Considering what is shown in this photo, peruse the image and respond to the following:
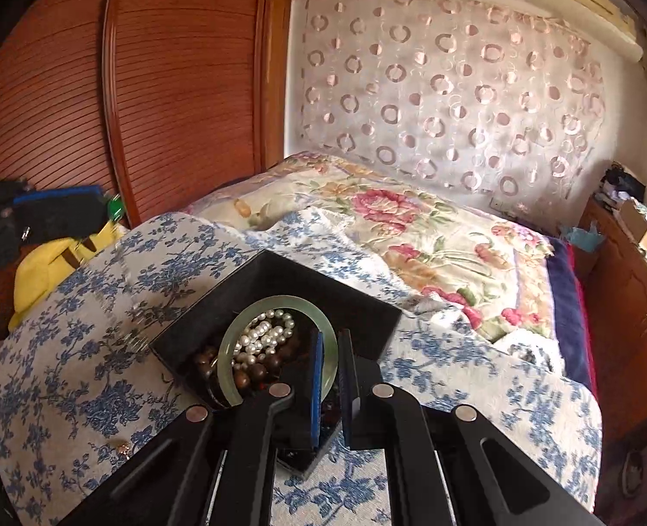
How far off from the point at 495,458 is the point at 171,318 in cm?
27.1

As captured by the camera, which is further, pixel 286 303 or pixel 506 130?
pixel 506 130

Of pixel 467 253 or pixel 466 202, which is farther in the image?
pixel 466 202

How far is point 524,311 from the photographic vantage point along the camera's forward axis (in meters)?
0.62

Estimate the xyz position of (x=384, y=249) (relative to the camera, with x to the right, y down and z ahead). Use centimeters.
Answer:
(18.5, -4.2, 80.0)

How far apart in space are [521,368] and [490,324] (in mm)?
453

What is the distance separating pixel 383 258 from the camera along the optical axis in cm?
75.9

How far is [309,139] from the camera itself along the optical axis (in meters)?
2.07

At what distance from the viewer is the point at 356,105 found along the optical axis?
1.73m

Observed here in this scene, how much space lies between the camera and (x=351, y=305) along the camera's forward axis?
195mm

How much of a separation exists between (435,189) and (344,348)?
1.99 metres

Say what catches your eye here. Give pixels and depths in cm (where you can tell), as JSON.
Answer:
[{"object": "black box", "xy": [284, 279], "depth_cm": 22.1}, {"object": "jade bangle", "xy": [228, 349]}]

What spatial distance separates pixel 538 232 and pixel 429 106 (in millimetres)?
1188

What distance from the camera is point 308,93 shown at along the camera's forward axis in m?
1.83

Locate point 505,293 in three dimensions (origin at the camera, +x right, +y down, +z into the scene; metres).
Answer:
(0.556, 0.088, 0.676)

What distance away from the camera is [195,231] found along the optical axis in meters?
0.35

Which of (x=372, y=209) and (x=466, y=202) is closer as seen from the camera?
(x=372, y=209)

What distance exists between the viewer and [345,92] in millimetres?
1710
